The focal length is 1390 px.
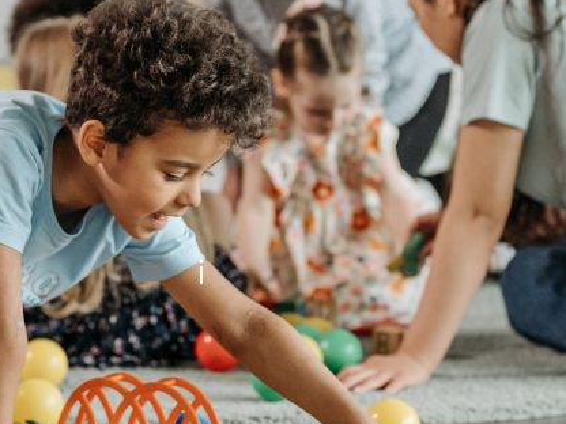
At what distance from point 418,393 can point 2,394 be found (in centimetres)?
92

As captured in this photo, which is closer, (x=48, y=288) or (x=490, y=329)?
(x=48, y=288)

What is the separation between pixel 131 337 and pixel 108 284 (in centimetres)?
10

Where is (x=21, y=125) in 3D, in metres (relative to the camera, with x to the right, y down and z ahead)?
(-0.28, -0.09, 1.49)

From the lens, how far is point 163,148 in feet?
4.58

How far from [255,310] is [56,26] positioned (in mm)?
993

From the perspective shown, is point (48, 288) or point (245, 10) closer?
point (48, 288)

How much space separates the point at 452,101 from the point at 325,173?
859 millimetres

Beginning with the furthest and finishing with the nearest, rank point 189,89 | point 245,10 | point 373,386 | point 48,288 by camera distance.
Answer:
point 245,10 > point 373,386 > point 48,288 > point 189,89

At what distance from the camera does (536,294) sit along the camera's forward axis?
251 centimetres

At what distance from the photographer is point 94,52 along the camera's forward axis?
144 centimetres

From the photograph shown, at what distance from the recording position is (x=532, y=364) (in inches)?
99.5

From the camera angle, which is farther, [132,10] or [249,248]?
[249,248]

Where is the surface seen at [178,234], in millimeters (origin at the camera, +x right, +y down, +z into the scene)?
(-120, 26, 1598)

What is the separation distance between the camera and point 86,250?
161 centimetres

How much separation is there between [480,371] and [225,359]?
45 centimetres

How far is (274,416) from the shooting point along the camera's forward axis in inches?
77.2

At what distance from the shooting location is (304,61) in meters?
2.91

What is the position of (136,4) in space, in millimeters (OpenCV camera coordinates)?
(-152, -215, 1442)

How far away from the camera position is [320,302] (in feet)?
9.36

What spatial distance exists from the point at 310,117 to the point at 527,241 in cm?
61

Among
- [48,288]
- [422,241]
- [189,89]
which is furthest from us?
[422,241]

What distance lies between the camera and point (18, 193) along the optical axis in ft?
4.76
